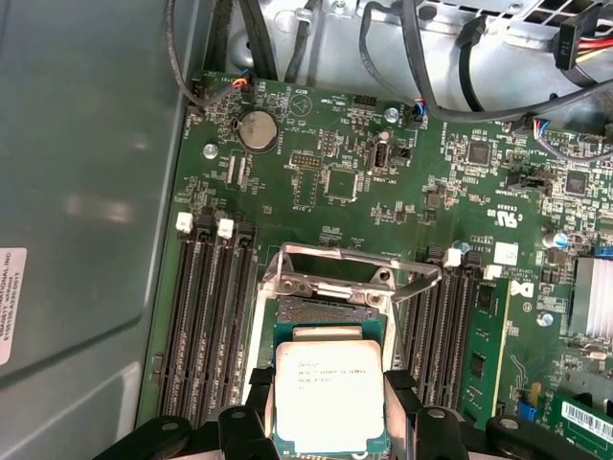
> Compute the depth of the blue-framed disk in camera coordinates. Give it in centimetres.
No blue-framed disk in view, so I can't say.
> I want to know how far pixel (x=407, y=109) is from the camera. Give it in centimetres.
21 centimetres
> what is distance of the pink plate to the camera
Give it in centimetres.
I can't find the pink plate in this picture.
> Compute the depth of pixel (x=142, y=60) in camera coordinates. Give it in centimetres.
15 centimetres
